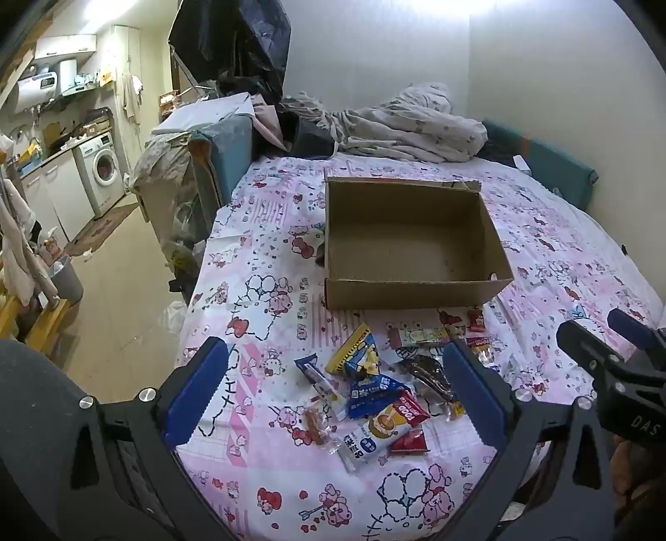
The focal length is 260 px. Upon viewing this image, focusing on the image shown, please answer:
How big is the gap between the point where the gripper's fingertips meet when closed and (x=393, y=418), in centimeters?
17.0

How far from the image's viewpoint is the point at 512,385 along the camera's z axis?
0.265 m

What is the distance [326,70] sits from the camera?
1325 mm

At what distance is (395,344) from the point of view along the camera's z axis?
33.0 centimetres

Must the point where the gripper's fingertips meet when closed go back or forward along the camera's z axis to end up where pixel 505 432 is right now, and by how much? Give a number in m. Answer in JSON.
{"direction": "back", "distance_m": 0.078}

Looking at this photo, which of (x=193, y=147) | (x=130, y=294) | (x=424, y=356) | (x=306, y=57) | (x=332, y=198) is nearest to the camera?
(x=424, y=356)

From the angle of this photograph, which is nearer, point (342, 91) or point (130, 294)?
point (130, 294)

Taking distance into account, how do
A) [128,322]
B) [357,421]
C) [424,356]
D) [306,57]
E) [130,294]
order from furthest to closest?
1. [306,57]
2. [130,294]
3. [128,322]
4. [424,356]
5. [357,421]

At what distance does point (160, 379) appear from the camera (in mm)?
716

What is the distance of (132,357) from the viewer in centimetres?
76.0

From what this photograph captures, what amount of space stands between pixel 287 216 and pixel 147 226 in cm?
161.4

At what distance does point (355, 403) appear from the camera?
0.254 metres

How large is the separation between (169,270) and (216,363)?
1.363 metres

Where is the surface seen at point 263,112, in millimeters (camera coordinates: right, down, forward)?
(-304, -656, 922)

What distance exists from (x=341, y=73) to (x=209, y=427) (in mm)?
1851

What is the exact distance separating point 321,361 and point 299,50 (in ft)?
5.855

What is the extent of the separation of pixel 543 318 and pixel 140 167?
115.4cm

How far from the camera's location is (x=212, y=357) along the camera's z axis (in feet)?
0.305

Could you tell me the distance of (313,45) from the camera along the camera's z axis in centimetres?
120.6

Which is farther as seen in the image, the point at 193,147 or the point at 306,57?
the point at 306,57

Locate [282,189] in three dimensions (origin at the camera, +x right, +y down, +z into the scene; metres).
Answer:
(-0.144, -0.214, 0.676)

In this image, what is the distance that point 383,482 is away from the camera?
0.190 meters

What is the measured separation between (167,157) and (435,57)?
5.961 feet

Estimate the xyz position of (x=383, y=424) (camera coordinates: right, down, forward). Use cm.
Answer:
(5.1, 16.4, 22.7)

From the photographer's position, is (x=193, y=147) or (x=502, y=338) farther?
(x=193, y=147)

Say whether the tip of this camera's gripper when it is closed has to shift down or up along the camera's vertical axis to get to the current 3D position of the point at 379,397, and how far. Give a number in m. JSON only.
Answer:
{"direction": "down", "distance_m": 0.111}

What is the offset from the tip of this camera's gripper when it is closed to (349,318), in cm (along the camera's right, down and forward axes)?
(2.2, 4.3, 25.0)
